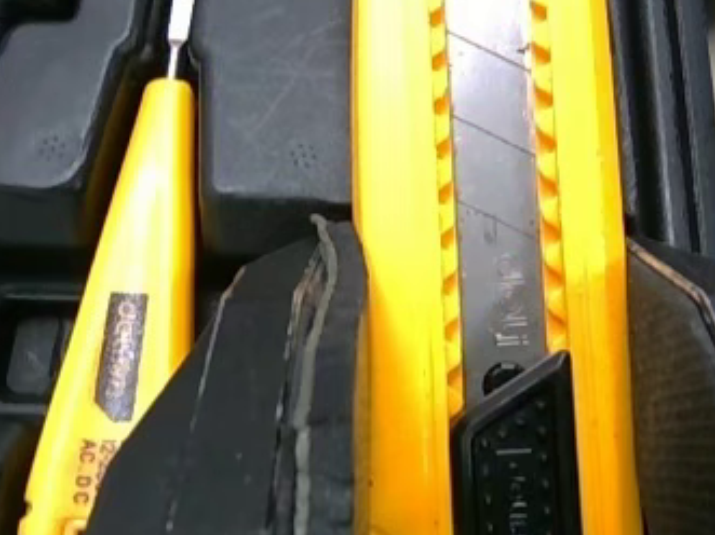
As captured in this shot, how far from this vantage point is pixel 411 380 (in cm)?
8.9

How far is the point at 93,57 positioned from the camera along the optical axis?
11.5 centimetres

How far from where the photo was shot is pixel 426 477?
0.288 ft

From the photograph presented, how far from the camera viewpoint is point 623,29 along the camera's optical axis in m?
0.114

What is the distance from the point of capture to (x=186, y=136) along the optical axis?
115 mm

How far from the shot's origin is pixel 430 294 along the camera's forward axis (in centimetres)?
9.1

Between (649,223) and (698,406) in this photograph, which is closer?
(698,406)

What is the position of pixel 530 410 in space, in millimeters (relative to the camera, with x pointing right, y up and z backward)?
(19, -15, -90)

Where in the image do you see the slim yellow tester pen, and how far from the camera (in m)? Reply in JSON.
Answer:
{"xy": [106, 372], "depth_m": 0.104}

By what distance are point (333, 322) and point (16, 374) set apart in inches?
2.41

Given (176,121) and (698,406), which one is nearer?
(698,406)

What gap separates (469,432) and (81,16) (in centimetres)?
7.6

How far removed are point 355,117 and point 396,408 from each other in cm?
3.6

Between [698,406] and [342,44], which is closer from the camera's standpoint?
[698,406]

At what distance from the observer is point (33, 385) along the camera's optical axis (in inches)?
4.61

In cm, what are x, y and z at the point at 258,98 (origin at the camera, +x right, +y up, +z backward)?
(-1.3, 2.2, -11.3)

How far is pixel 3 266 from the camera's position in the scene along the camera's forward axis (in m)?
0.118

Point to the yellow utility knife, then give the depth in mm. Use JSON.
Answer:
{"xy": [476, 7], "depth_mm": 101}

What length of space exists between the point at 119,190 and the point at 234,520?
6.6 cm
